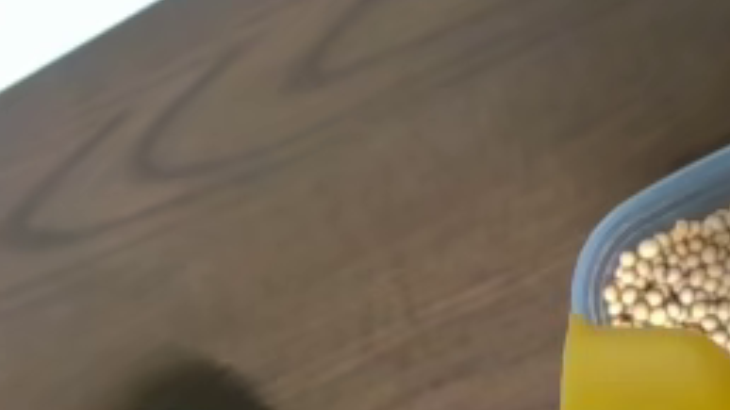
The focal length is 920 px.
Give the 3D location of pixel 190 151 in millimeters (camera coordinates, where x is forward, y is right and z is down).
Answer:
(533, -92, -29)

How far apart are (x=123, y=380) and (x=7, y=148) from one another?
0.612 ft

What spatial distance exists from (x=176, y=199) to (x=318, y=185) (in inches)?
3.43

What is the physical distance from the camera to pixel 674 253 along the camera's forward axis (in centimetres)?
32.5

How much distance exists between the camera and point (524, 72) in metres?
0.45

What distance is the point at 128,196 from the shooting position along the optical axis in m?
0.54

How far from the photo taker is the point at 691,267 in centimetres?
32.1

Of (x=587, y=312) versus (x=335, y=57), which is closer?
(x=587, y=312)

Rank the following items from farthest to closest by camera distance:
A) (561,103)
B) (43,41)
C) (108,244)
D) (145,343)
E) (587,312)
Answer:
1. (43,41)
2. (108,244)
3. (145,343)
4. (561,103)
5. (587,312)

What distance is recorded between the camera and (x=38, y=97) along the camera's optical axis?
0.61 meters

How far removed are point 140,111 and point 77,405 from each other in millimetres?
169

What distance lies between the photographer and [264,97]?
20.58 inches

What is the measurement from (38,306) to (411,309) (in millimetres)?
227

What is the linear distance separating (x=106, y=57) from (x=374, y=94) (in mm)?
191

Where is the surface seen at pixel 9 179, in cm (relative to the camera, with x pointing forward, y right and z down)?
(59.2, -20.5, -1.4)

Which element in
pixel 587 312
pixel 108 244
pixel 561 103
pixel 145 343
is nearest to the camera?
pixel 587 312

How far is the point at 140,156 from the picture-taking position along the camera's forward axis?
21.61 inches

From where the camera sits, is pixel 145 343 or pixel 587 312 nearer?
pixel 587 312

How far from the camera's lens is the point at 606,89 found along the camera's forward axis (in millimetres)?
425

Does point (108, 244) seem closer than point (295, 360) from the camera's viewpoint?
No

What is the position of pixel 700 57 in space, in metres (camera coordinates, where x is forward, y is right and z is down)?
(0.409, 0.156, -0.069)

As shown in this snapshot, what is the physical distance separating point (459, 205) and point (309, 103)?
11.2 cm

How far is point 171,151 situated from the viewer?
53.9 centimetres
